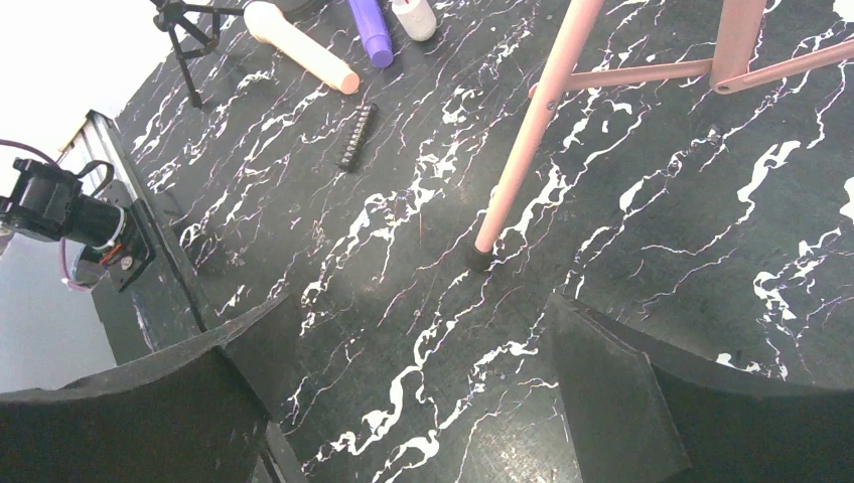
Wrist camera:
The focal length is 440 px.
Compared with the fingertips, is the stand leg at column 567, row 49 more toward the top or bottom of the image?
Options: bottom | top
top
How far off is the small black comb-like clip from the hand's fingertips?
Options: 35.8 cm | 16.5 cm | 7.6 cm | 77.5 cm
35.8 cm
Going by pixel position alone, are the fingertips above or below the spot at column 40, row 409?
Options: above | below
above
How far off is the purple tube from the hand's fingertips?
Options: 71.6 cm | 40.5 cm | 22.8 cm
40.5 cm
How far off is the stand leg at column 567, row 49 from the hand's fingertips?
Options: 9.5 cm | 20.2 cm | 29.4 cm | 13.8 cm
13.8 cm
